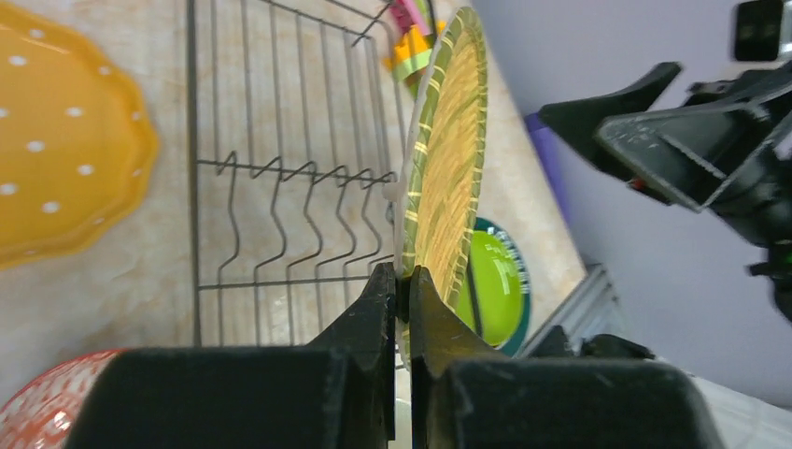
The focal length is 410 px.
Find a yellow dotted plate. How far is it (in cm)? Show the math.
Pixel: (77, 139)
Opposite edges: (78, 35), (78, 250)
Apparent size = 250 - 35 = 215 px
True size ≈ 16.9 cm
Distance from the camera = focal length · true size / apparent size = 410 · 16.9 / 215 = 32.2 cm
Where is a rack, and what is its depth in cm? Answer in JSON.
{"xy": [295, 117], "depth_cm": 44.4}
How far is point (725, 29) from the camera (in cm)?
55.5
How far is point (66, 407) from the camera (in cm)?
23.5
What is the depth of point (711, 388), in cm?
44.4
